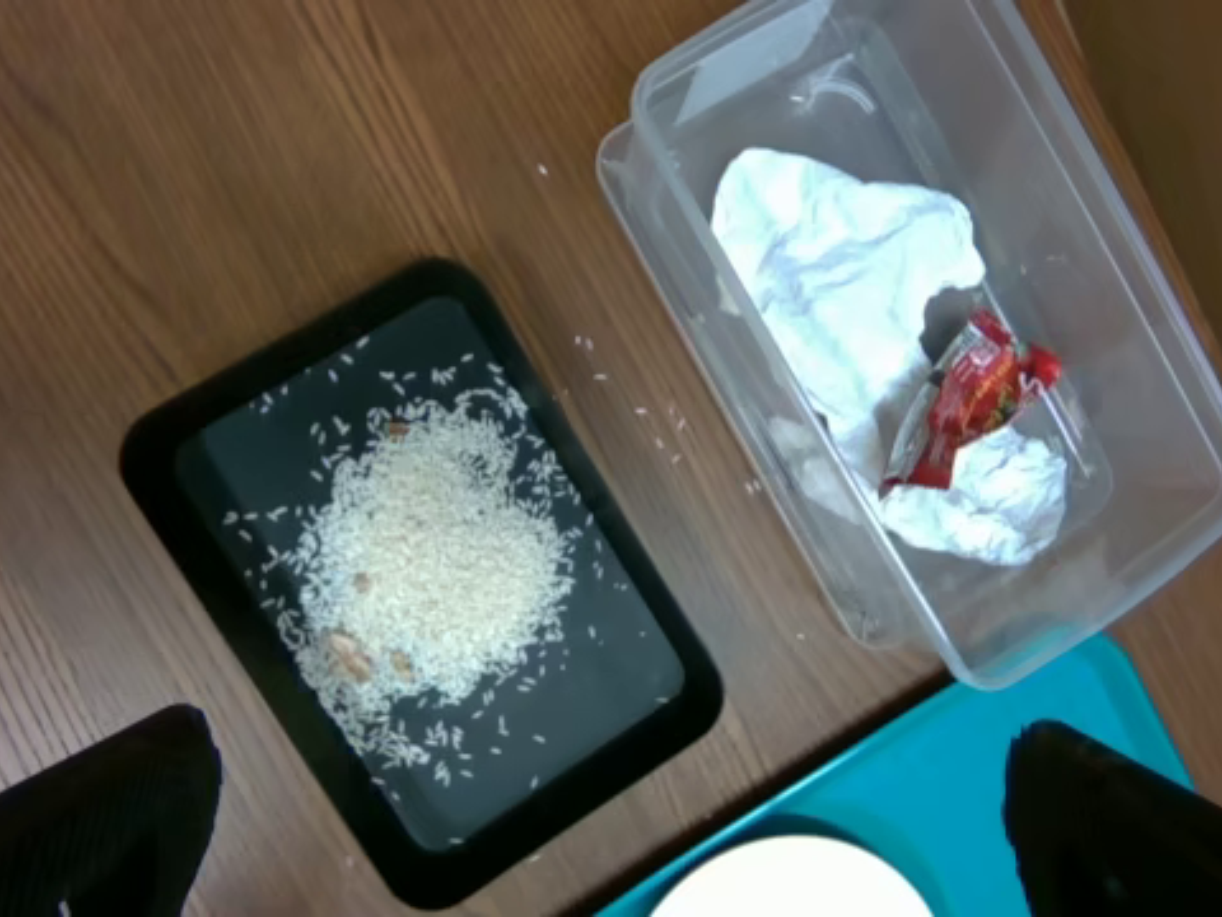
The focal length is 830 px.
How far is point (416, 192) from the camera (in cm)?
42.9
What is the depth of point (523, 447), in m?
0.43
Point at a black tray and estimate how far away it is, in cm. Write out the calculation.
Location: (220, 454)
Opposite edges: (276, 341), (582, 817)
Size in pixels = sqrt((582 - 276)^2 + (817 - 341)^2) = 566 px
Real size: about 29.0 cm
Depth = focal length * real size / size in pixels = 830 * 29.0 / 566 = 42.5 cm
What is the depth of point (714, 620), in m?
0.45
